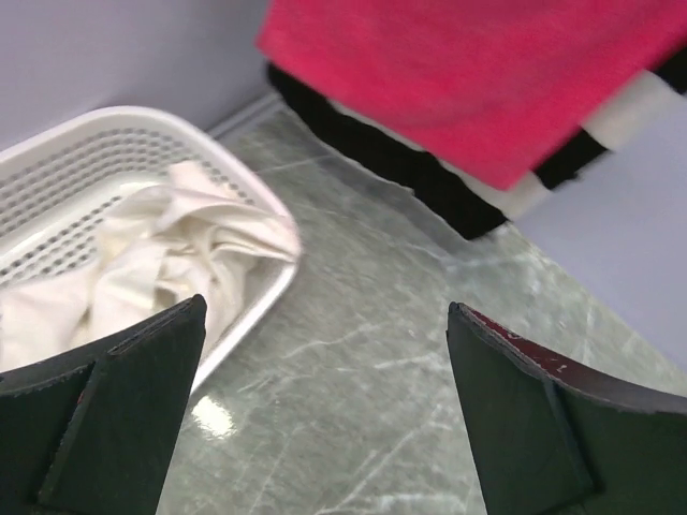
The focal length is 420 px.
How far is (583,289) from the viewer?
2.113 feet

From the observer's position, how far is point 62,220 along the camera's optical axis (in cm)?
40.5

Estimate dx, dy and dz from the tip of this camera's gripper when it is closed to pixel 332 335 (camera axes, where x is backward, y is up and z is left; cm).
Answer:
(-31.0, -6.4, 0.5)

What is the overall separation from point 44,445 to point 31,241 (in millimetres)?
399

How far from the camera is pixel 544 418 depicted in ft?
0.254

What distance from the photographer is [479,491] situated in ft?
1.446

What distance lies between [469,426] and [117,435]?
0.093 metres

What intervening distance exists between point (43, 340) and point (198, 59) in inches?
12.89

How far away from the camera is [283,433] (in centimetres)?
39.7

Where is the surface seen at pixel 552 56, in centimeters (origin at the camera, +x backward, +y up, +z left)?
(-31.3, 15.4, -15.8)

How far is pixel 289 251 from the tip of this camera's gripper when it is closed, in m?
0.218

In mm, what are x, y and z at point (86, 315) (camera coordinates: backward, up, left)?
(-316, -42, 194)

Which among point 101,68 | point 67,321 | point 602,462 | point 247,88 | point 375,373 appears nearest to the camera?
point 602,462

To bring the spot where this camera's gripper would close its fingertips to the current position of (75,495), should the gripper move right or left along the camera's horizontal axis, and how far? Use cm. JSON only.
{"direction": "left", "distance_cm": 4.5}

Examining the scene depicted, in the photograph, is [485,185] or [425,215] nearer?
[485,185]

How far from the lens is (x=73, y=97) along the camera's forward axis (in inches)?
14.11

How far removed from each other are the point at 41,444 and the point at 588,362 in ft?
2.150

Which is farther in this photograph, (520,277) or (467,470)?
(520,277)

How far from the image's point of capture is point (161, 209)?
348 mm

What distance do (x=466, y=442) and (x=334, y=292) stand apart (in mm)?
221

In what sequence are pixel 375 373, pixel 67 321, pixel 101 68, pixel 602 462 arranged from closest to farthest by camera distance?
pixel 602 462 < pixel 67 321 < pixel 101 68 < pixel 375 373

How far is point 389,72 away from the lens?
361mm

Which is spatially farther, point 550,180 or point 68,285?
point 550,180

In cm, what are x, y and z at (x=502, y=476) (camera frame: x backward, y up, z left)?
(-9.7, -5.1, -3.8)

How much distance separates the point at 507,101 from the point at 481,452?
1.040 ft

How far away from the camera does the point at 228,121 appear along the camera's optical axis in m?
0.551

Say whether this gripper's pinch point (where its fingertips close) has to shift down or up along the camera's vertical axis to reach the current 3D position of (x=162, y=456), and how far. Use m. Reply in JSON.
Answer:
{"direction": "down", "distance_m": 0.037}
